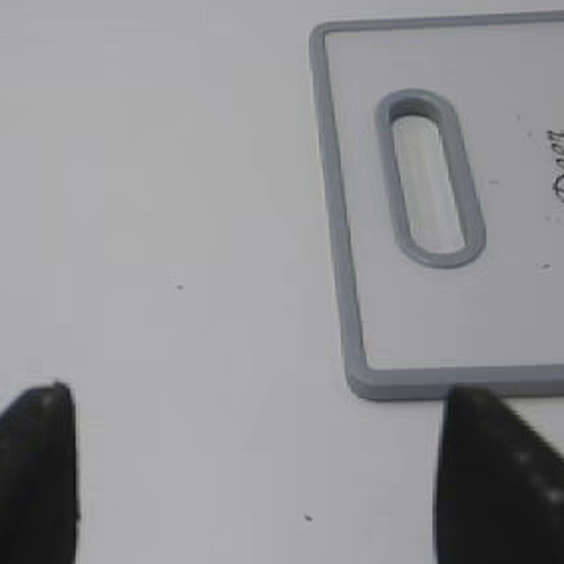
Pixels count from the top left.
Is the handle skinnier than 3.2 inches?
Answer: Yes
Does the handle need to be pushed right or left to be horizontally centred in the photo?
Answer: Left
